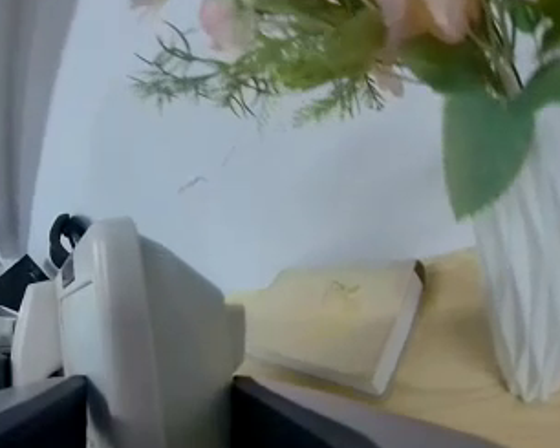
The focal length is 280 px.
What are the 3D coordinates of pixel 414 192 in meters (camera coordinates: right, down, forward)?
(0.156, -0.036, 0.338)

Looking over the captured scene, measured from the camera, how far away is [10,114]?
502 millimetres

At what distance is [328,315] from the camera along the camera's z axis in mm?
334

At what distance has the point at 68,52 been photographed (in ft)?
1.146

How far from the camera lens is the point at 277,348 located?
13.06 inches

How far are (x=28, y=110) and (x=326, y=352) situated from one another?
0.812 m

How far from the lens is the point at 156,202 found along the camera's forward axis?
51.9 cm

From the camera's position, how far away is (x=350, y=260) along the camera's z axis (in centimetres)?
42.8

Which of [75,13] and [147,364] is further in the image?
[75,13]

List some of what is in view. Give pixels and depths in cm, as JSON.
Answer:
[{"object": "telephone", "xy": [134, 390], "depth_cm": 5.7}]

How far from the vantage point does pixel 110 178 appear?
1.735ft

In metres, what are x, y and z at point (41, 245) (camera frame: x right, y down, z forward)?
(-1.298, 0.104, 1.140)

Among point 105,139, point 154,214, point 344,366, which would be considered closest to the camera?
point 344,366

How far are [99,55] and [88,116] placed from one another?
5.53 inches

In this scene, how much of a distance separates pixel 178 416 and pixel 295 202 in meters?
0.356

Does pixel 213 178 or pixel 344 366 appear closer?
pixel 344 366

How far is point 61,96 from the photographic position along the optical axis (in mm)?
419

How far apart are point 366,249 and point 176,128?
0.326 metres
